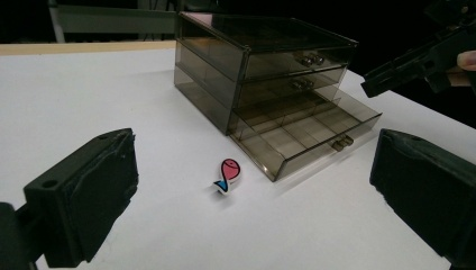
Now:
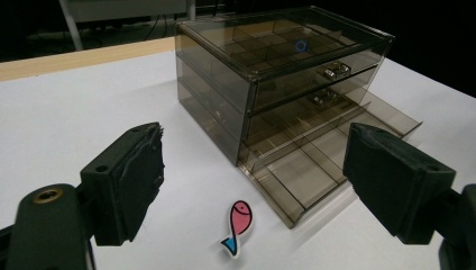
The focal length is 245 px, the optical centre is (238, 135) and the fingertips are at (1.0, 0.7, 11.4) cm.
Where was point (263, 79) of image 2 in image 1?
[253, 51]
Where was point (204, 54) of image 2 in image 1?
[203, 38]
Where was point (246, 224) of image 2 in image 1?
[235, 174]
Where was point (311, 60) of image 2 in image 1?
[293, 45]
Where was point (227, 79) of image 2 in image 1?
[221, 56]
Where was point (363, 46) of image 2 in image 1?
[333, 44]
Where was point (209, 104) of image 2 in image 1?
[203, 81]
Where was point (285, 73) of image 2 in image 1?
[272, 51]
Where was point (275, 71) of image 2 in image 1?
[264, 47]
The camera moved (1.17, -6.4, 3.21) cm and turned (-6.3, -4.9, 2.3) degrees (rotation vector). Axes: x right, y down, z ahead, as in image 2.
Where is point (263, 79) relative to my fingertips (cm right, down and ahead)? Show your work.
Match in image 1: (253, 51)
Lens distortion: small
Corrected for the turn = (253, 51) rotated by (6.3, 4.9, -2.3) degrees = (271, 18)
Disparity in y = 18 - 79 = -61 px
Pixels from centre = 18 - 135 = -117 px
Depth = (focal length * move down - pixels from centre * move ahead) / disparity = (245 * (-6.4) - (-117) * 3.21) / (-61) = (-1568 - (-375.57)) / (-61) = -1192.43 / (-61) = 19.5 cm
Right of the camera = (x - centre x) * depth / focal length = (263 - 238) * 19.5 / 245 = 2.0 cm
Down from the camera = (y - centre y) * depth / focal length = (79 - 135) * 19.5 / 245 = -4.5 cm
From the fingertips = (right, down, depth) - fingertips = (2.0, -4.5, 19.5) - (1.0, 0.7, 11.4) = (1.0, -5.2, 8.1) cm
Between the fingers? no
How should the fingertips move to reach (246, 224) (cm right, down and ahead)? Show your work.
Match in image 1: (235, 174)
Lens distortion: small
Corrected for the turn = (235, 174) rotated by (6.3, 4.9, -2.3) degrees = (257, 146)
Disparity in y = 146 - 224 = -78 px
Pixels from centre = 146 - 135 = 11 px
Depth = (focal length * move down - pixels from centre * move ahead) / disparity = (245 * (-6.4) - 11 * 3.21) / (-78) = (-1568 - 35.31) / (-78) = -1603.31 / (-78) = 20.6 cm
Right of the camera = (x - centre x) * depth / focal length = (246 - 238) * 20.6 / 245 = 0.7 cm
Down from the camera = (y - centre y) * depth / focal length = (224 - 135) * 20.6 / 245 = 7.5 cm
From the fingertips = (right, down, depth) - fingertips = (0.7, 7.5, 20.6) - (1.0, 0.7, 11.4) = (-0.3, 6.8, 9.2) cm
Between the fingers? no
